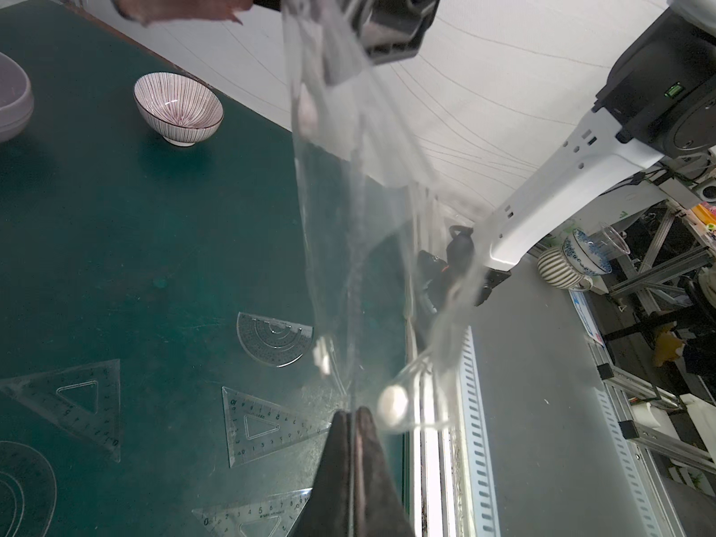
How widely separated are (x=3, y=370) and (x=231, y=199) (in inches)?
11.24

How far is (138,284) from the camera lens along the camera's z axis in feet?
1.07

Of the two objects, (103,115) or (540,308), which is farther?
(540,308)

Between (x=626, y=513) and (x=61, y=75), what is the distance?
1.07m

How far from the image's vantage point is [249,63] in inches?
21.83

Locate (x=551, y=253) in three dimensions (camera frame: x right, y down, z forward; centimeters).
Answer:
(48.2, -3.7, 76.7)

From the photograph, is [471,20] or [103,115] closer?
[103,115]

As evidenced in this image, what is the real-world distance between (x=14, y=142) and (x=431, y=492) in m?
0.62

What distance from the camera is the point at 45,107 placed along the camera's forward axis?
37.0 cm

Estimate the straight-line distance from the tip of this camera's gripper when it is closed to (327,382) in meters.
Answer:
0.30

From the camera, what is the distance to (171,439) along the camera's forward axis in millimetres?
277

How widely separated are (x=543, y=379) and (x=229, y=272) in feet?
1.92

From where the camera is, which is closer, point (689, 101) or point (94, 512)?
point (94, 512)

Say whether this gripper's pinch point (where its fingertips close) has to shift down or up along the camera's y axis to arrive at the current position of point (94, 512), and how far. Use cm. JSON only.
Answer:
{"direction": "down", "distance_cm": 13.0}

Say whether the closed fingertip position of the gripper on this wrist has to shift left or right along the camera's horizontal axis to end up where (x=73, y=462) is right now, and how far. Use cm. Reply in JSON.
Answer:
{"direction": "left", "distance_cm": 22.7}

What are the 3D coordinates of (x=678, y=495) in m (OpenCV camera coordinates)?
(0.611, 0.406, 0.606)

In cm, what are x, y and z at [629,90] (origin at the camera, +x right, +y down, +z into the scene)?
(25.5, -15.7, 28.5)

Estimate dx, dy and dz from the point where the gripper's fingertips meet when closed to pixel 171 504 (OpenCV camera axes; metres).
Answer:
(-0.156, 0.140, 0.160)

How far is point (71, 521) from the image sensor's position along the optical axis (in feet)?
0.74

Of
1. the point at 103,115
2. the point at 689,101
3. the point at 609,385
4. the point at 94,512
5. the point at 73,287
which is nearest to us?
the point at 94,512

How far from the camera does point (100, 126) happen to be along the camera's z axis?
0.40 meters

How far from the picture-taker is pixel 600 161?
30.9cm

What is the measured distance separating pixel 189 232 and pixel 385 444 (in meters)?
0.35

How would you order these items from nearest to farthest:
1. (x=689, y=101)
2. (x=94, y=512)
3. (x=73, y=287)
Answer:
(x=94, y=512), (x=689, y=101), (x=73, y=287)

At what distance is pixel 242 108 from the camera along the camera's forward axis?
1.826ft

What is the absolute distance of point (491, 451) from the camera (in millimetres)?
444

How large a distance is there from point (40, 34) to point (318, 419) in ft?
2.14
